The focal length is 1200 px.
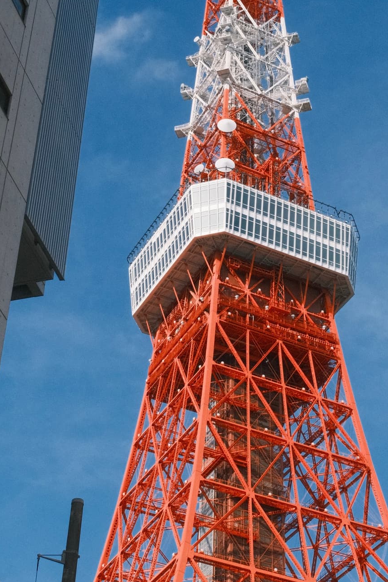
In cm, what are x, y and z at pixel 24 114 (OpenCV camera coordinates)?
(-272, -284, 1931)

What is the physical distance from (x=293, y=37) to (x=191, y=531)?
96.0 ft

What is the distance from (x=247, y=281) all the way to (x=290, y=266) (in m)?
2.39

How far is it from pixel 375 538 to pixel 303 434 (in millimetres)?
5649

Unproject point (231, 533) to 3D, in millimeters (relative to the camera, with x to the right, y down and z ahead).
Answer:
(1390, 8658, 44506)

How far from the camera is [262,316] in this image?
5044cm

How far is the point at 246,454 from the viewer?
47247mm

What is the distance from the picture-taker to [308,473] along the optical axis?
4741 centimetres

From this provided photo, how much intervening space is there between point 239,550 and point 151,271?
14.2 metres

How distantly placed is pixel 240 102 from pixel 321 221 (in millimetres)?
9666

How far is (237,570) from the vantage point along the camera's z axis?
143 feet

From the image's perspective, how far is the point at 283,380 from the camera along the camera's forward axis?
162 ft

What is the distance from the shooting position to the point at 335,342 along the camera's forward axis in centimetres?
5202

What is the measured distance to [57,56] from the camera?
845 inches

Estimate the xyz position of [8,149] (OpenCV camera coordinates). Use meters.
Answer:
(-2.83, -2.17, 18.47)

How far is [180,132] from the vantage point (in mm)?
59226

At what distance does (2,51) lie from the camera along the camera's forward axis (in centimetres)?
1864

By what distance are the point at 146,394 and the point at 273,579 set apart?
1149 cm
